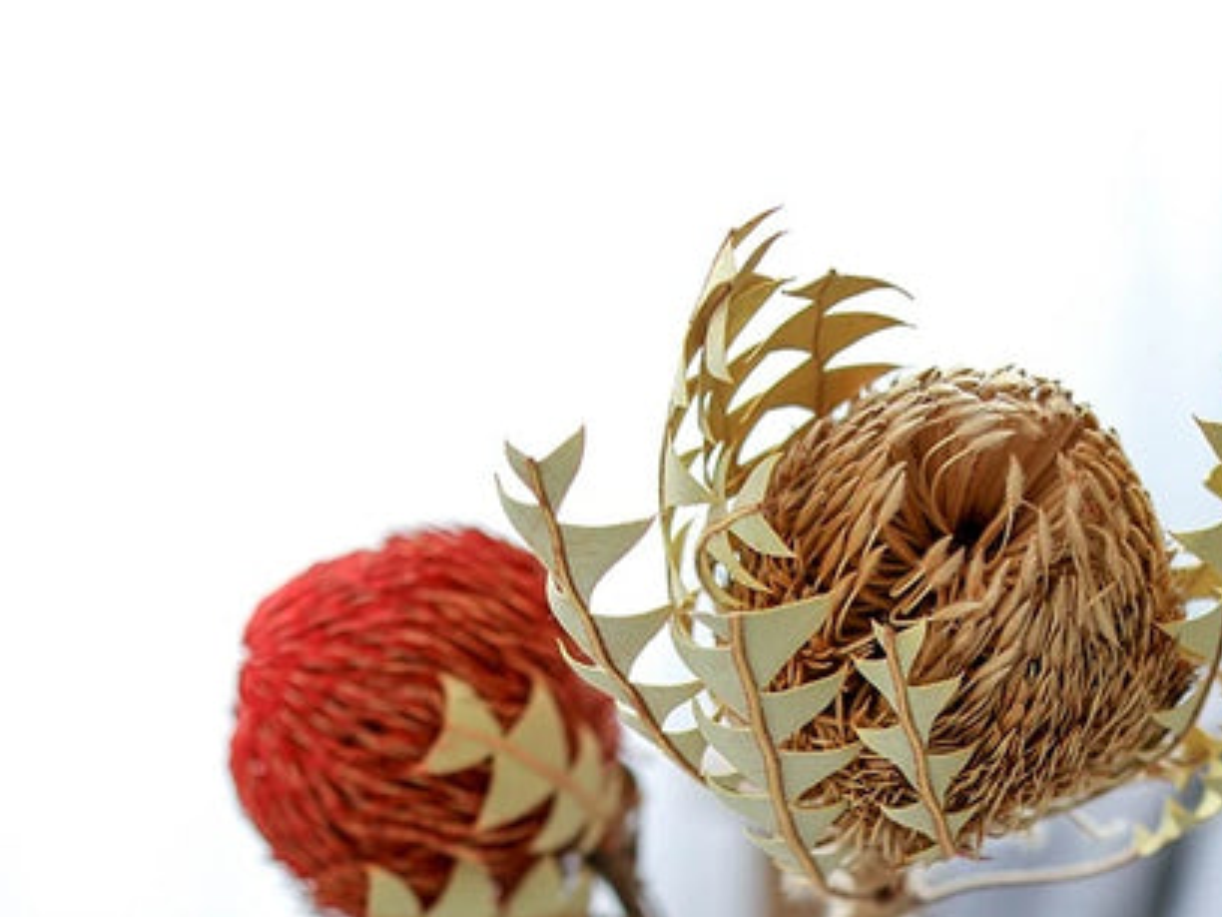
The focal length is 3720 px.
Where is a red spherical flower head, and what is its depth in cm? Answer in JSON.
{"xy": [390, 711], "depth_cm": 69.6}
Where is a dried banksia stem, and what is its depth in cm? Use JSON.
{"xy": [983, 597], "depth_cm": 61.8}
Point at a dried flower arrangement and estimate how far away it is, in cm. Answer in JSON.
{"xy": [798, 666], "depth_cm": 63.9}
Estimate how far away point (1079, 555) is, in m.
0.621
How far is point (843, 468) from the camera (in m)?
0.633
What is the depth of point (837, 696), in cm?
63.1
